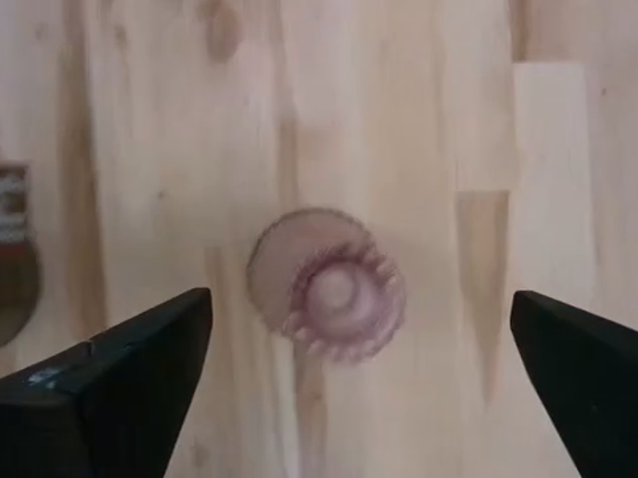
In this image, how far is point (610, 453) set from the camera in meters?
0.075

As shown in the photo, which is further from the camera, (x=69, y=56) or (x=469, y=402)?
(x=469, y=402)

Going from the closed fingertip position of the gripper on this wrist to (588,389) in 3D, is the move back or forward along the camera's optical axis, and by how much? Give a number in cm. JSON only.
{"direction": "back", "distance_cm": 2.9}

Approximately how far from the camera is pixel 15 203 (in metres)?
0.179

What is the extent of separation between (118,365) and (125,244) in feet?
0.525

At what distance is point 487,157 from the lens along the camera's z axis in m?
0.234

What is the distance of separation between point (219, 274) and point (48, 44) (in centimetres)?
14.0

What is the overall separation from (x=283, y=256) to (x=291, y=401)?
0.075m

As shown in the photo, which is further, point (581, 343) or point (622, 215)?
point (622, 215)

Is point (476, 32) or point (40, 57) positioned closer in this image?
point (40, 57)

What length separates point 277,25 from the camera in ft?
0.732

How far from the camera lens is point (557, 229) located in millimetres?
238

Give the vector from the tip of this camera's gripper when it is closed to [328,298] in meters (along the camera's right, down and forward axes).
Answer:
(-0.008, -0.002, 0.024)

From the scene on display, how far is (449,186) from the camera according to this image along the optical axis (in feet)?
0.761

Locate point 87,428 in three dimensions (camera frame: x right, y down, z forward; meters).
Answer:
(-0.033, 0.027, 0.060)

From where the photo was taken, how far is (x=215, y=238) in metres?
0.219

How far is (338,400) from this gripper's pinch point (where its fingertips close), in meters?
0.132

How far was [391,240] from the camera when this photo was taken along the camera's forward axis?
22.8 cm

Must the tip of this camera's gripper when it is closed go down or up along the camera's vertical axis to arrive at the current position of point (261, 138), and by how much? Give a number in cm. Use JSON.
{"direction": "up", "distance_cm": 7.1}

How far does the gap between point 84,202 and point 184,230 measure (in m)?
0.050

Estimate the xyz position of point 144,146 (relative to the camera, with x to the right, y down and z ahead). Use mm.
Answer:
(-87, -46, 215)

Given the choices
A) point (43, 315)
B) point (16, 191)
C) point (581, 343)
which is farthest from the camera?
point (43, 315)

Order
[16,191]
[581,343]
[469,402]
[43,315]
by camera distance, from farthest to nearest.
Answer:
1. [469,402]
2. [43,315]
3. [16,191]
4. [581,343]

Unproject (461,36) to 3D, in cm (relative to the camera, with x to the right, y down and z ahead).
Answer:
(7.8, -11.1, 23.3)

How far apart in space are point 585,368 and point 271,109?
7.27 inches

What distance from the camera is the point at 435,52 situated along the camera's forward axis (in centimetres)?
23.2

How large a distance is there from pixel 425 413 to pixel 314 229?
0.116 metres
